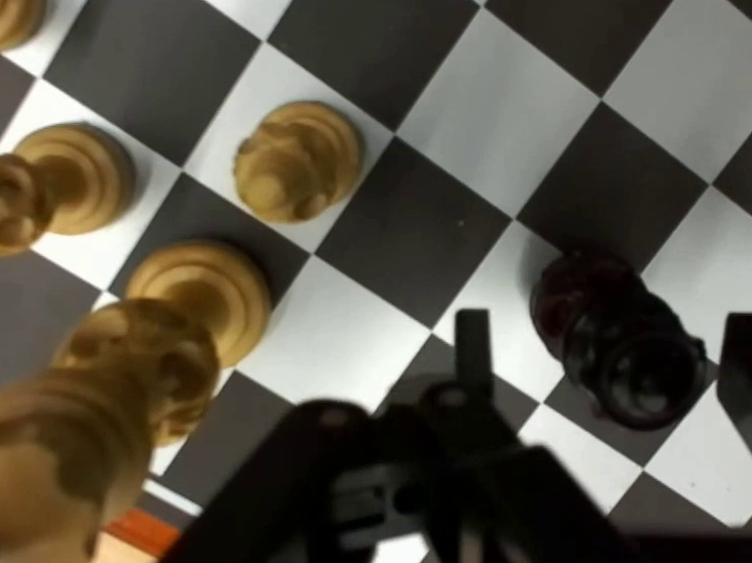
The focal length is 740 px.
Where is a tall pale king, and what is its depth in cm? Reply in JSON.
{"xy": [33, 458], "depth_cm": 9.9}
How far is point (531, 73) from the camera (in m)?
0.196
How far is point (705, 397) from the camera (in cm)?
22.4
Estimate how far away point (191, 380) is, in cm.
14.6
